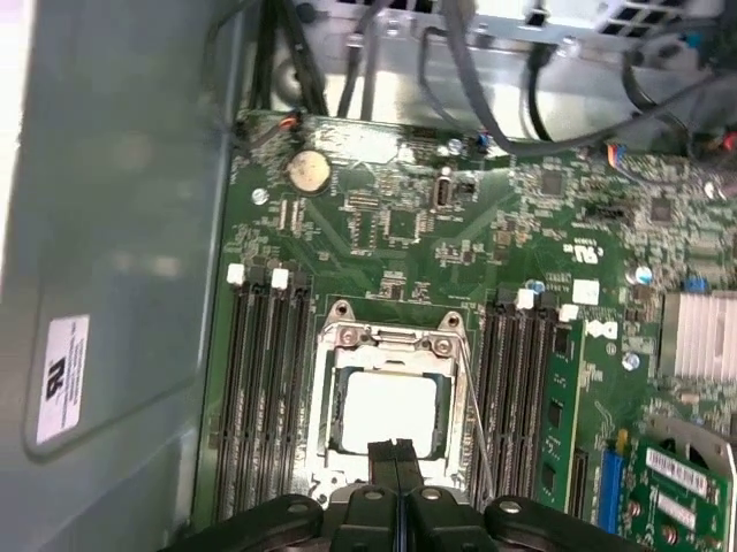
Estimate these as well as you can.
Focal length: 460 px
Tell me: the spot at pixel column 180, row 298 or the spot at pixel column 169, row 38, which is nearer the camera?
spot at pixel column 169, row 38

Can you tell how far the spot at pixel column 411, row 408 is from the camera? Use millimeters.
219

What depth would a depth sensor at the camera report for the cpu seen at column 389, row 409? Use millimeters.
218

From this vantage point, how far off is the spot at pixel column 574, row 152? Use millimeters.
232

